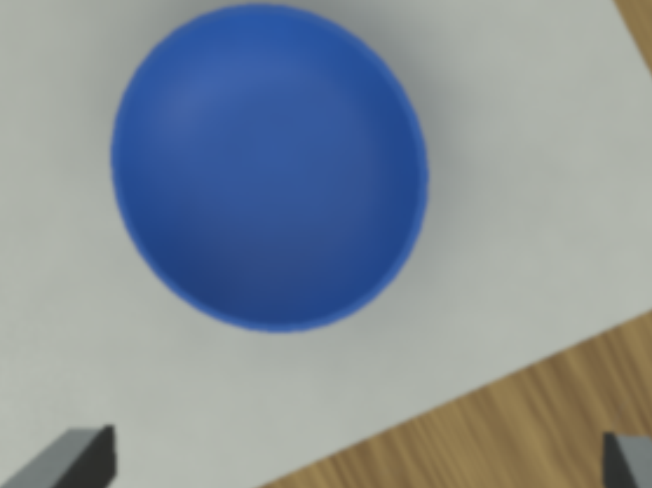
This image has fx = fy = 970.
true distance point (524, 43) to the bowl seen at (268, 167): 10 cm.
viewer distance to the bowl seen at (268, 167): 35 cm.
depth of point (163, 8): 35 cm.
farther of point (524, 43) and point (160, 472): Point (160, 472).
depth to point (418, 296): 35 cm.
